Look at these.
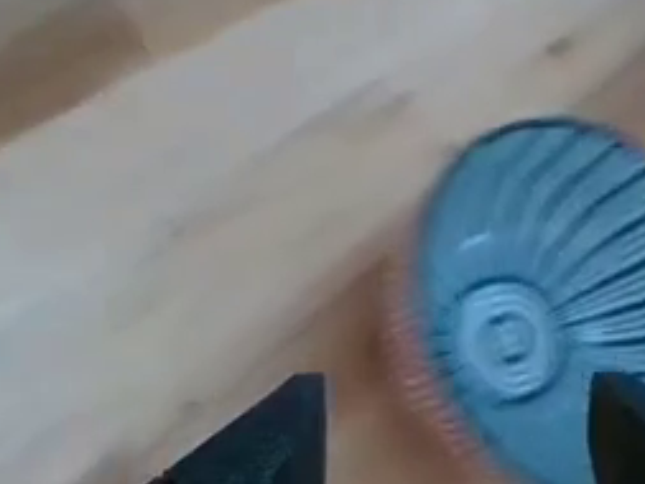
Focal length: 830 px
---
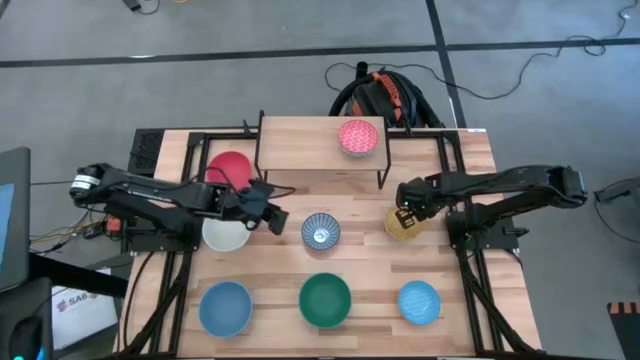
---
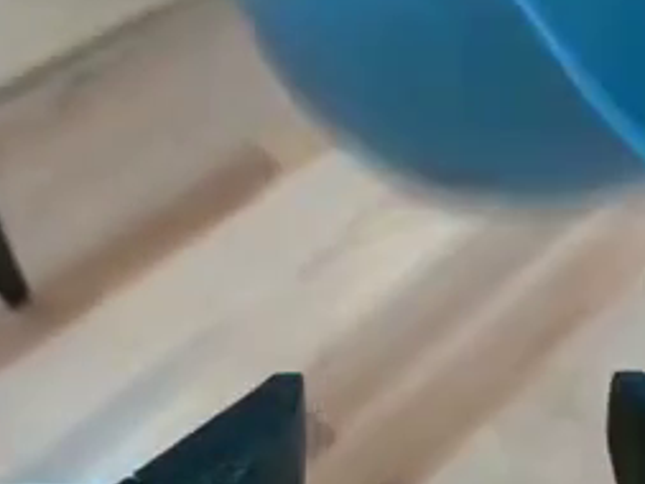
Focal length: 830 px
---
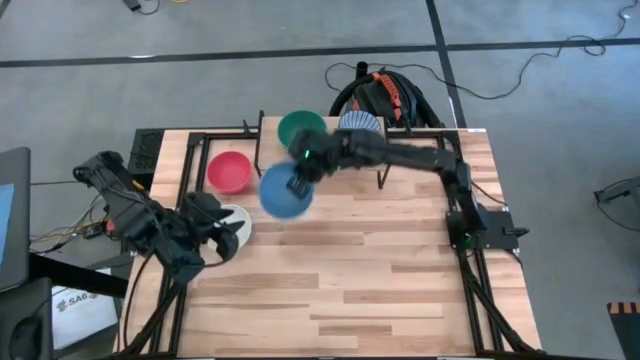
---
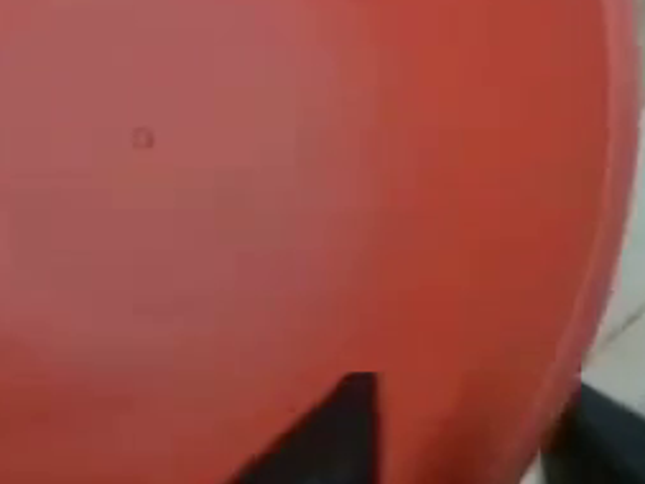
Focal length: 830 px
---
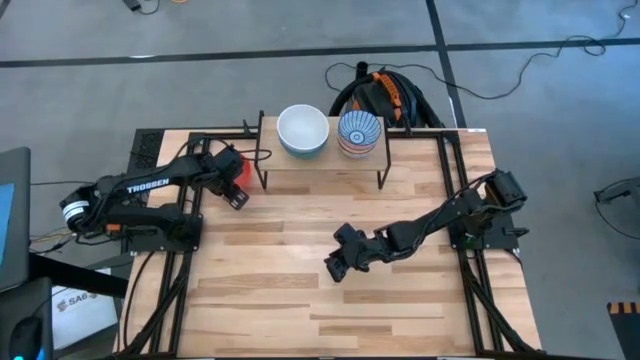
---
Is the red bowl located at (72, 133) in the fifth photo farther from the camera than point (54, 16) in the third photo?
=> No.
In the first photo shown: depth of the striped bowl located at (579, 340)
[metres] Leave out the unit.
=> 0.294
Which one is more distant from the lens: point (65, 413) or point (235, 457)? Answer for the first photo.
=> point (65, 413)
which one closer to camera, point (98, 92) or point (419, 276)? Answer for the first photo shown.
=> point (419, 276)
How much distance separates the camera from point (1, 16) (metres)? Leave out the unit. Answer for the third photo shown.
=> 0.320
